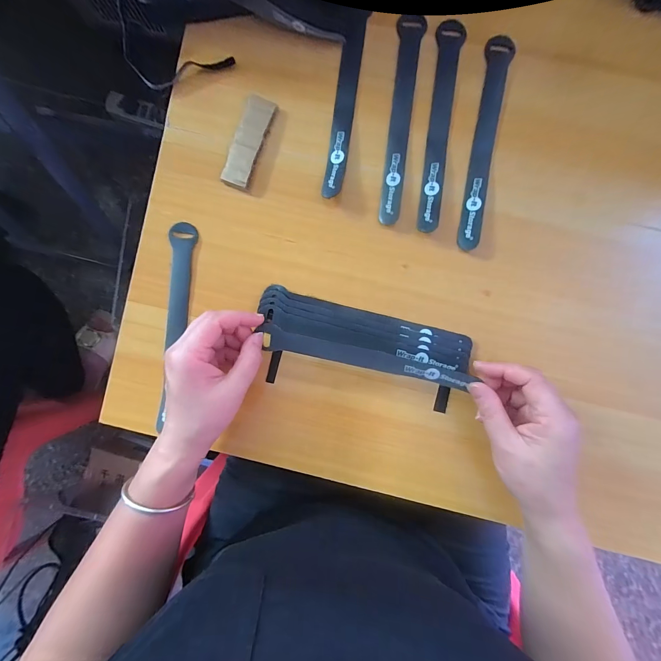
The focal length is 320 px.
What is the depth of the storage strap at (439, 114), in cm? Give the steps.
Opposite edges: (453, 19), (431, 232)
Real span ≈ 20.7 cm
Apparent span = √((453 - 431)² + (232 - 19)²) = 214 px
Distance = focal length × real span / apparent span = 320 × 20.7 / 214 = 31.0 cm
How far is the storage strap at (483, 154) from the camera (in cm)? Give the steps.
Opposite edges: (502, 35), (469, 251)
Real span ≈ 21.1 cm
Apparent span = √((502 - 469)² + (251 - 35)²) = 219 px
Distance = focal length × real span / apparent span = 320 × 21.1 / 219 = 30.8 cm
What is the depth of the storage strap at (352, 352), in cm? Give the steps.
Opposite edges: (256, 331), (468, 387)
Real span ≈ 19.0 cm
Apparent span = √((468 - 256)² + (387 - 331)²) = 219 px
Distance = focal length × real span / apparent span = 320 × 19.0 / 219 = 27.8 cm
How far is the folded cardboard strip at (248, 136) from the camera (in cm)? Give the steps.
Opposite edges: (264, 98), (231, 186)
Real span ≈ 9.2 cm
Apparent span = √((264 - 231)² + (186 - 98)²) = 94 px
Distance = focal length × real span / apparent span = 320 × 9.2 / 94 = 31.3 cm
